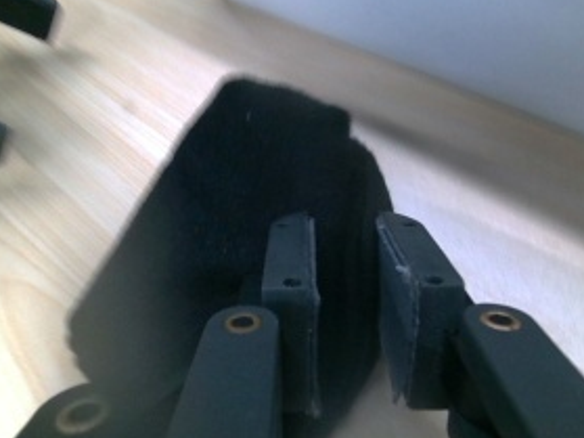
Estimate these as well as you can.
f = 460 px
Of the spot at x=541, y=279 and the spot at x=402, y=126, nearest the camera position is the spot at x=541, y=279.
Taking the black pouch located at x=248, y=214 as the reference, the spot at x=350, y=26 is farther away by 44 mm.
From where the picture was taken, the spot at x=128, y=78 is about 198 mm away.
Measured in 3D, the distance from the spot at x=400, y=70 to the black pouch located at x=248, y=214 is 84 mm.
